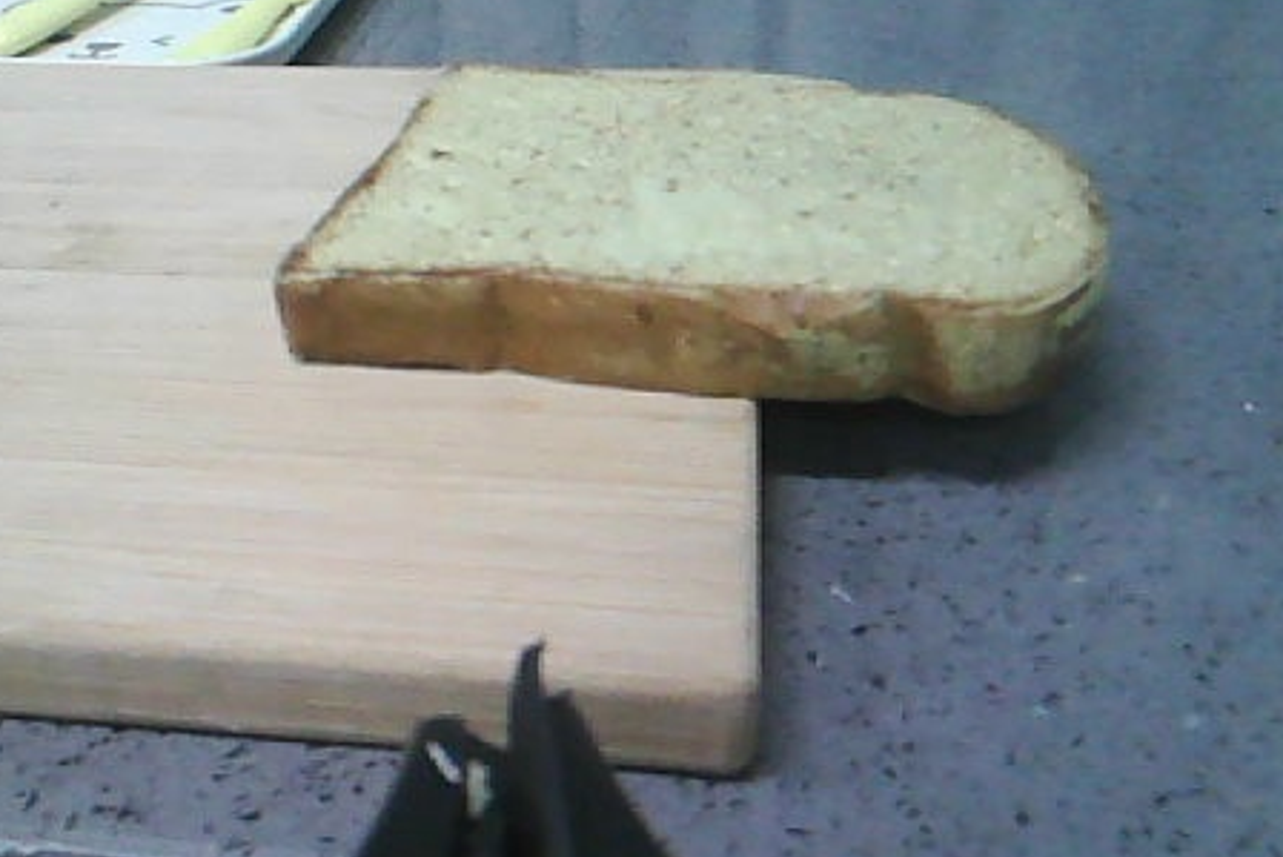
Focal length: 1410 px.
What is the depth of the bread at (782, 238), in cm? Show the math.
Actual size ≈ 13.9 cm
Edges: (337, 200), (1105, 266)
Size in pixels = √((1105 − 337)² + (266 − 200)²) = 771 px
Distance from the camera = focal length × actual size ÷ size in pixels = 1410 × 13.9 ÷ 771 = 25.4 cm
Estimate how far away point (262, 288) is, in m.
0.28
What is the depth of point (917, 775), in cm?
18.9
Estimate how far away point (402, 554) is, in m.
0.21
